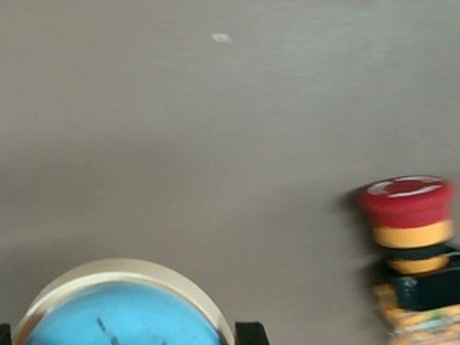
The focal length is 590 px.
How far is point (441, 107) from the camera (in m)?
0.282
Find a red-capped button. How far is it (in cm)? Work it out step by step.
Position in the image: (407, 201)
Edge pixels: (360, 201), (451, 201)
Size in pixels = 451 − 360 = 91 px
True size ≈ 3.8 cm
Depth = focal length × true size / size in pixels = 590 × 3.8 / 91 = 24.6 cm
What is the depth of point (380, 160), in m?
0.284
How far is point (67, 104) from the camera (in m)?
0.284
